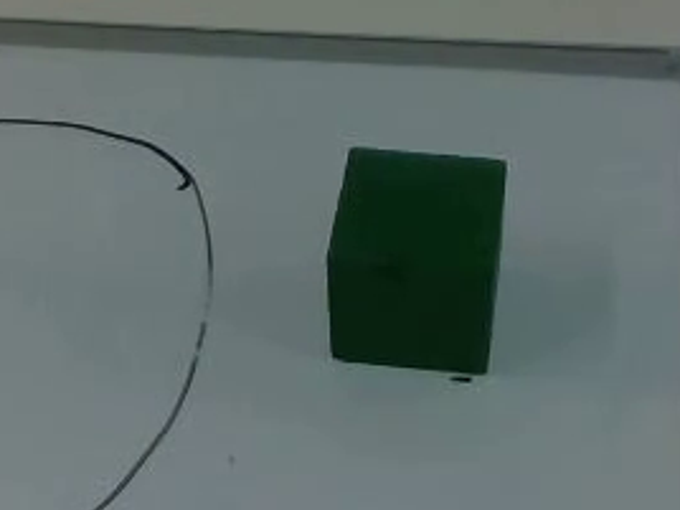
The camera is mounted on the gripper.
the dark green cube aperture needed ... 5 centimeters
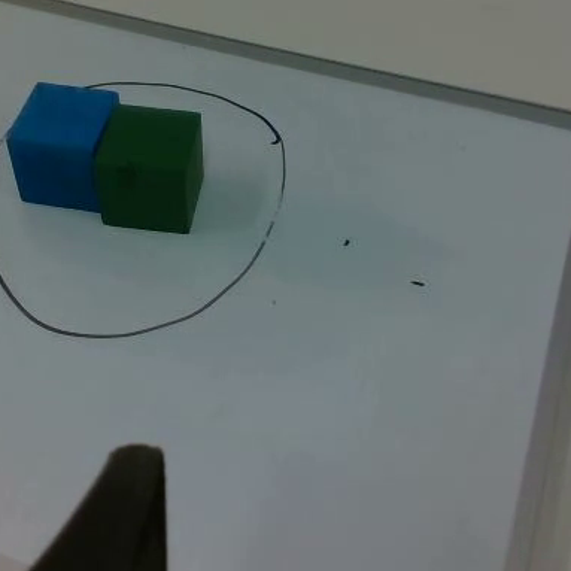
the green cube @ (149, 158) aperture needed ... 6 centimeters
